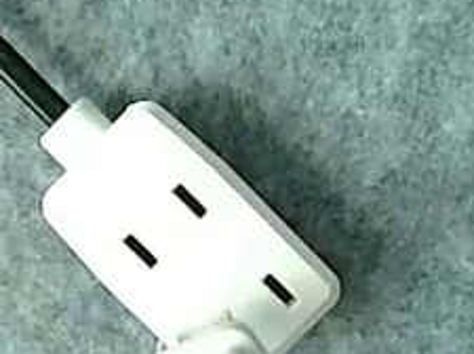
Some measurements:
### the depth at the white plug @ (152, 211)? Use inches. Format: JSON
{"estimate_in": 6.4}

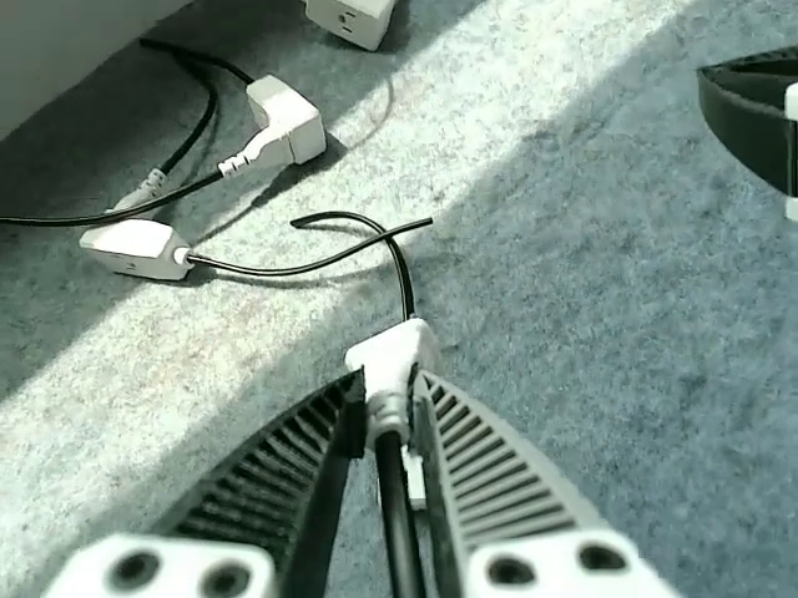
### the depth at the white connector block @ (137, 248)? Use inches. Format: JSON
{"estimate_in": 11.0}

